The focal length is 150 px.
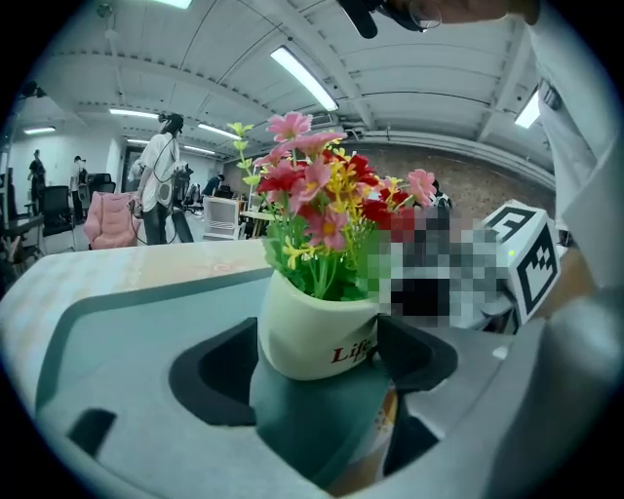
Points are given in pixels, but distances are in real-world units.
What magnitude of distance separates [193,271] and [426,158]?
324.3cm

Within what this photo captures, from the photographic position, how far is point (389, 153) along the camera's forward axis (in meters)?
2.366

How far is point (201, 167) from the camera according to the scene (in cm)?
428.9

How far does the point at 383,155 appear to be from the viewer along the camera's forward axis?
243.8cm

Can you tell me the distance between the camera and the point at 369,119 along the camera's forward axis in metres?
2.020

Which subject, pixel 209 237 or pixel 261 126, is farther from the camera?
pixel 261 126

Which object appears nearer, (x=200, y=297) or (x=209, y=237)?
(x=200, y=297)

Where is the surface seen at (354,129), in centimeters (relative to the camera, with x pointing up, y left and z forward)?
(219.3, -71.5, 226.9)

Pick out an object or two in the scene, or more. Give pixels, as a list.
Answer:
- cream pot [318,336]

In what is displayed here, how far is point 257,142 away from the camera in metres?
4.043

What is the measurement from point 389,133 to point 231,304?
3014 mm

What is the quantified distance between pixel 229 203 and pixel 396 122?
10.176 ft

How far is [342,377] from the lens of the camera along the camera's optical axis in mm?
103

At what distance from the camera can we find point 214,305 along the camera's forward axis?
15.5cm

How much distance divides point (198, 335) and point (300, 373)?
0.103m

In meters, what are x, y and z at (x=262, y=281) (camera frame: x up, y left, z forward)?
(-0.060, 0.092, 0.245)

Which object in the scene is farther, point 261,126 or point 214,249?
point 261,126

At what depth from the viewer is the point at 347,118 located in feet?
7.783
